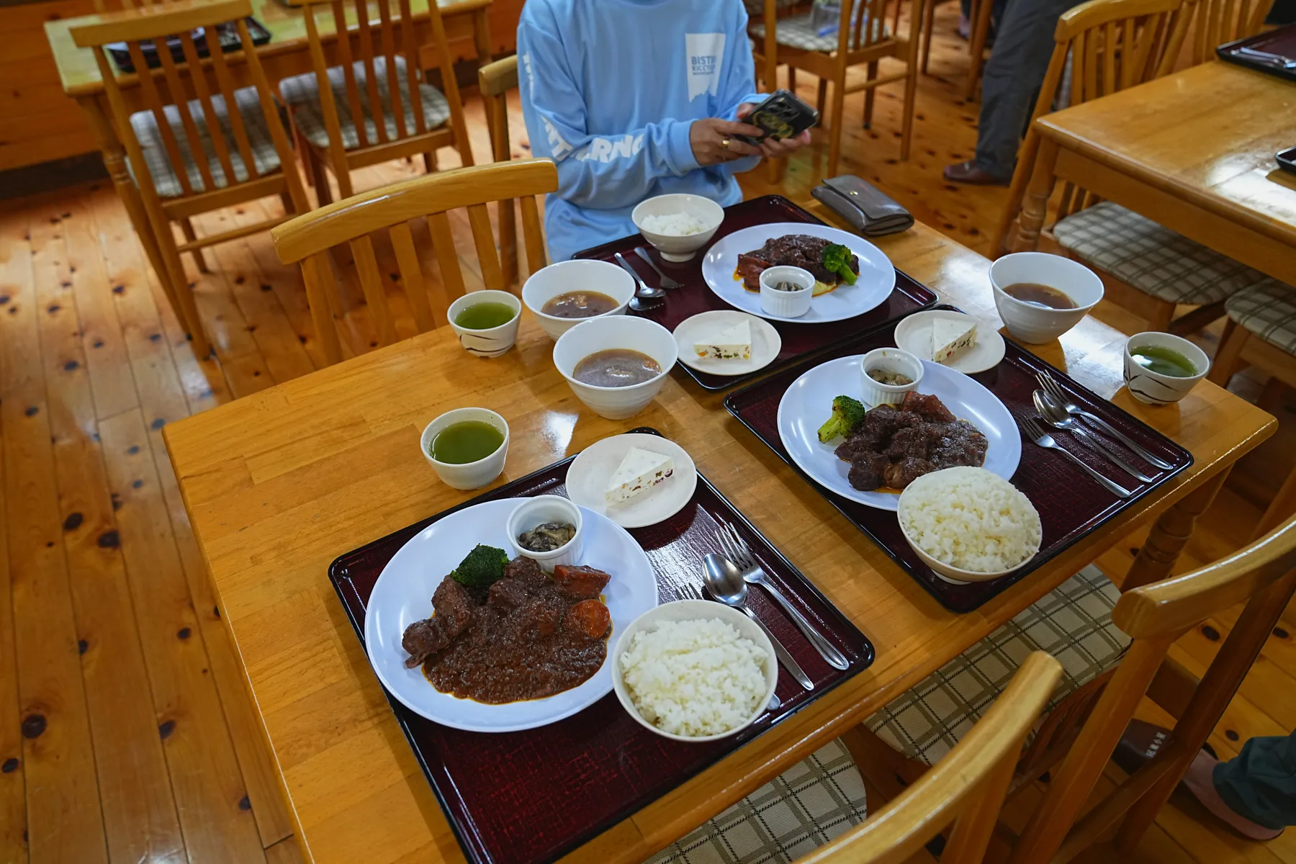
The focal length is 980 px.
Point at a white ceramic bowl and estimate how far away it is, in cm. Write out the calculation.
Pixel: (693, 615)
Edge pixels: (610, 654), (772, 656)
Size in the image = √((772 − 610)² + (656 − 654)²) = 162 px
True size ≈ 12.8 cm
Distance from the camera = focal length × true size / size in the image = 980 × 12.8 / 162 = 77.4 cm
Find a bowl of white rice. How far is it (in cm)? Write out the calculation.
Pixel: (693, 670)
Edge pixels: (612, 664), (777, 675)
Size in the image = √((777 − 612)² + (675 − 664)²) = 165 px
True size ≈ 12.6 cm
Distance from the camera = focal length × true size / size in the image = 980 × 12.6 / 165 = 74.8 cm
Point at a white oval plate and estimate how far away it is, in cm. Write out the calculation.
Pixel: (442, 559)
Edge pixels: (364, 639), (654, 579)
Size in the image = √((654 − 364)² + (639 − 579)²) = 296 px
True size ≈ 25.1 cm
Distance from the camera = focal length × true size / size in the image = 980 × 25.1 / 296 = 83.1 cm
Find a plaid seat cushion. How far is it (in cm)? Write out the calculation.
Pixel: (999, 661)
Edge pixels: (885, 741), (1119, 596)
Size in the image = √((1119 − 885)² + (741 − 596)²) = 275 px
True size ≈ 29.3 cm
Distance from the camera = focal length × true size / size in the image = 980 × 29.3 / 275 = 104.4 cm
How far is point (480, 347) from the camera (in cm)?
108.6
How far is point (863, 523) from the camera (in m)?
0.898
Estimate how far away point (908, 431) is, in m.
0.933
